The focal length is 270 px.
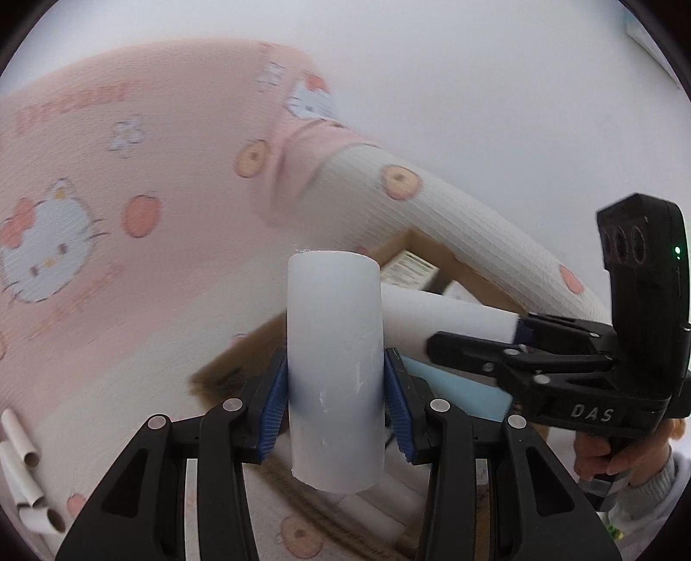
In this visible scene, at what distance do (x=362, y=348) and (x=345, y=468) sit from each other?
0.174 feet

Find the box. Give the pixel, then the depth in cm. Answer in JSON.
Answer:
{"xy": [414, 246], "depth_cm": 34.1}

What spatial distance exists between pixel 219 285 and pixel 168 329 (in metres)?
0.129

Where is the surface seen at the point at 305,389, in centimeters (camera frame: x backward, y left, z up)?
(-10.1, 1.6, -3.9)

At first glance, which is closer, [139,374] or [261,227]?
[139,374]

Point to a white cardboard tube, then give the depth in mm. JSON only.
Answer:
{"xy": [334, 345], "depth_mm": 101}

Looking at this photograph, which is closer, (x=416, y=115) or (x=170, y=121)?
(x=170, y=121)

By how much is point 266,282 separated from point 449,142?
1.394 ft

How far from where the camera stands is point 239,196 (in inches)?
17.81

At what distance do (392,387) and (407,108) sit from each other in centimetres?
49.8

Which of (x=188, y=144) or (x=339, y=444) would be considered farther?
(x=188, y=144)

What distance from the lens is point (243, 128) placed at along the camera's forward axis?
0.385m

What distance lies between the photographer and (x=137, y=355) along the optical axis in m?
0.316

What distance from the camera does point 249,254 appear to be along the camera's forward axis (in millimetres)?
513

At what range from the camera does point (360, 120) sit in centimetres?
44.3

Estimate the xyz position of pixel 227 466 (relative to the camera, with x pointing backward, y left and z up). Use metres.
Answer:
(-0.052, 0.030, -0.044)

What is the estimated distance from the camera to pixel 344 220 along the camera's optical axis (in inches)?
16.51

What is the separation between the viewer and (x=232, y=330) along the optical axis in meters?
0.397

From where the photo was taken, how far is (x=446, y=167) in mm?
406
